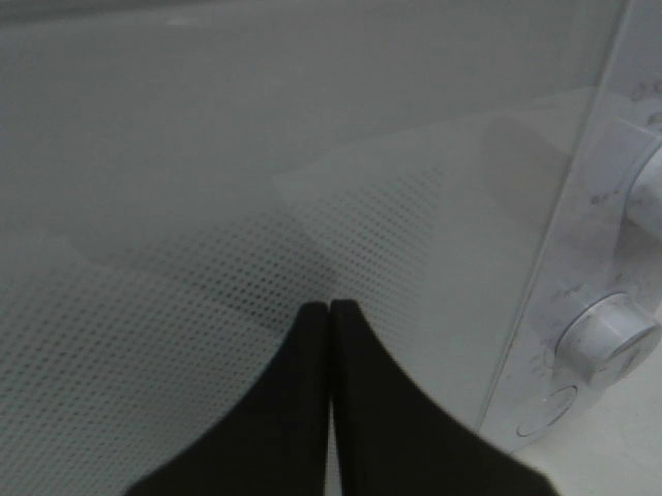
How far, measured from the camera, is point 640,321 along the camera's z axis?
0.236 metres

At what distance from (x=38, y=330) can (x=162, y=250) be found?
0.027 m

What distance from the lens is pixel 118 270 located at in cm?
10.1

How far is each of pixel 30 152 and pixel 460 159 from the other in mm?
101

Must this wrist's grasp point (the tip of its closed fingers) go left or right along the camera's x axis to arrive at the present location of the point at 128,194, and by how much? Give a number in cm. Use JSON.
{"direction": "left", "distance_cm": 3.7}

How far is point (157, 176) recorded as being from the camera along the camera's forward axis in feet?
0.315

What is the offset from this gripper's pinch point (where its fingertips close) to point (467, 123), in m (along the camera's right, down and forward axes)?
(0.036, -0.058, 0.012)

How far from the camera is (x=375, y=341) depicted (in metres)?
0.098

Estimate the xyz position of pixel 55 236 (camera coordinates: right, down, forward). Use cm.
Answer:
(-4.9, 0.2, 9.2)

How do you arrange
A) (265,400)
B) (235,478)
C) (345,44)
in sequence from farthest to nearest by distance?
1. (345,44)
2. (265,400)
3. (235,478)

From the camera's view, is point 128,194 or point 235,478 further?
point 128,194

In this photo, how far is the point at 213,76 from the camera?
0.304 feet

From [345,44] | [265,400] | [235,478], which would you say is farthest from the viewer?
[345,44]

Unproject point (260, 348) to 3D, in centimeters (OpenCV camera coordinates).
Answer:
(-1.8, 3.2, 13.2)

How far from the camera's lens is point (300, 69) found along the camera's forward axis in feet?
0.330

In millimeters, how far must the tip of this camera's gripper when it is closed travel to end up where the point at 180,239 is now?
45

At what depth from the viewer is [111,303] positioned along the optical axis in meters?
0.104

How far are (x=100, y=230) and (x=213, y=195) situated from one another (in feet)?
0.072

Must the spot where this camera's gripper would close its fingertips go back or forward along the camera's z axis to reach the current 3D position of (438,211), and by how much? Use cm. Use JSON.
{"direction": "forward", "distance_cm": 2.3}

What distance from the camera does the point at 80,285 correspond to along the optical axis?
0.325 feet

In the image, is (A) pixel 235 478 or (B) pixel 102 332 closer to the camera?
(A) pixel 235 478

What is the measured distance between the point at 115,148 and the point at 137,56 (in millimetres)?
16

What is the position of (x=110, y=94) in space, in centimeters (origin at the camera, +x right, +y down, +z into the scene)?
(-3.6, -2.2, 8.6)

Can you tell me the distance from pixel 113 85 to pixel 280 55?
3.1 centimetres

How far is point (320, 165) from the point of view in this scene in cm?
11.4

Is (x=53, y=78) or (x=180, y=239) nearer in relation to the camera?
(x=53, y=78)

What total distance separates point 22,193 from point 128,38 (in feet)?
0.103
